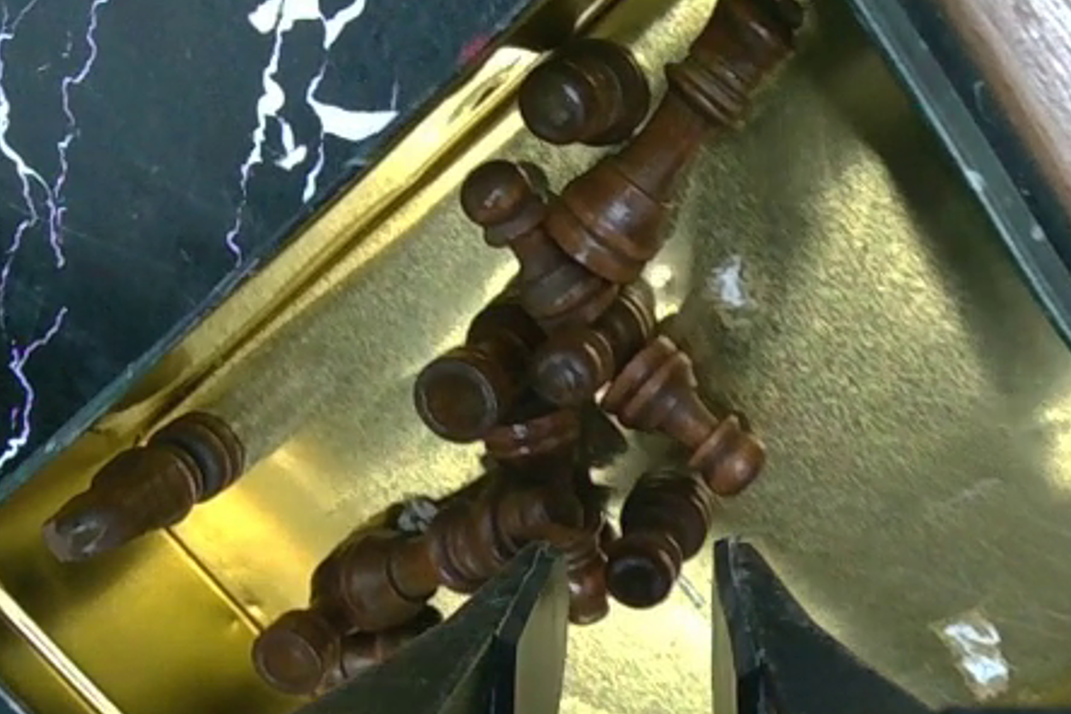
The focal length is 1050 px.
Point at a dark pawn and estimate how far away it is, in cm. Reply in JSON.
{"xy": [582, 100], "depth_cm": 14.1}
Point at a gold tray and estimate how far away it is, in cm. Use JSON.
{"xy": [958, 510], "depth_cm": 18.0}
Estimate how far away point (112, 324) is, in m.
0.20
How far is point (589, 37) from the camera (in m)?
0.15
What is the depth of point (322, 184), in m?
0.18
